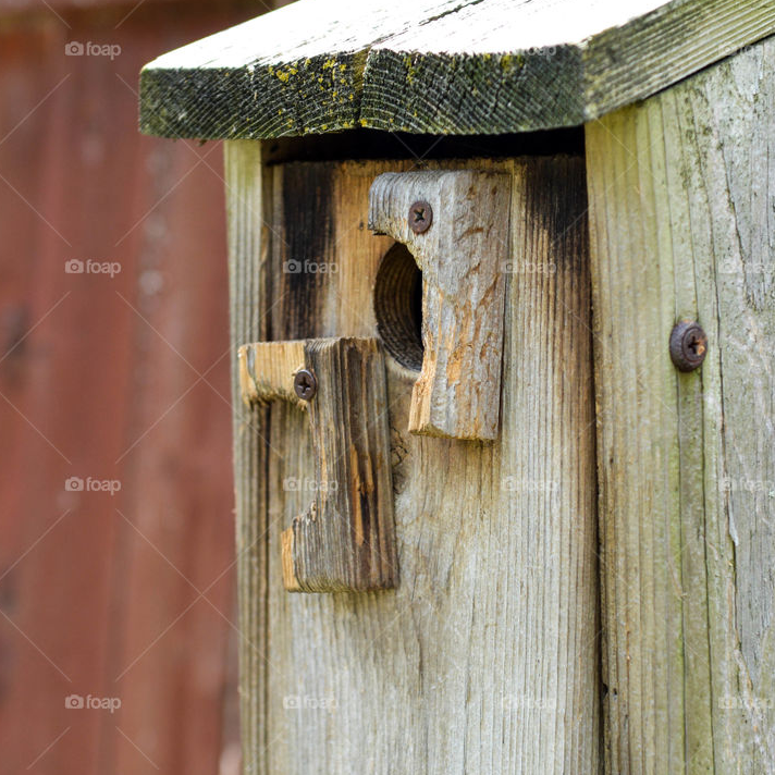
Compute the depth of the splintered wood piece seen at [455, 290] in camera coordinates.
a. 63.9 cm b. 36.0 cm c. 20.2 cm
Answer: a
Could you estimate how far the birdhouse front panel seen at [422, 554] is from the camera?
a. 14.9 cm b. 31.7 cm c. 67.3 cm d. 143.0 cm
Answer: c
How long is the splintered wood piece seen at [455, 290] at its longest point?
a. 2.9 cm b. 7.1 cm c. 4.6 cm
Answer: b
